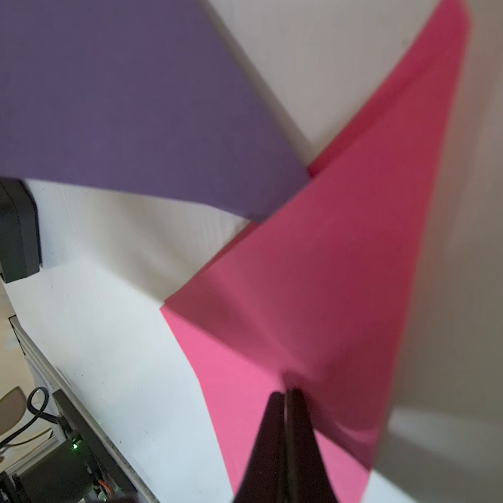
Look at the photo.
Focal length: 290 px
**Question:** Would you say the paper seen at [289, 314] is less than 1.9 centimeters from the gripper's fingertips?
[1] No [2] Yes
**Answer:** 1

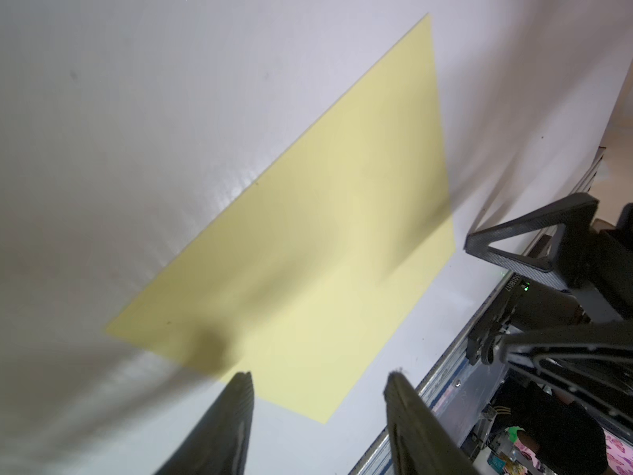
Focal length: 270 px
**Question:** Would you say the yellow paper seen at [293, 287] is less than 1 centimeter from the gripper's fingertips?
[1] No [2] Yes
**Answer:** 1

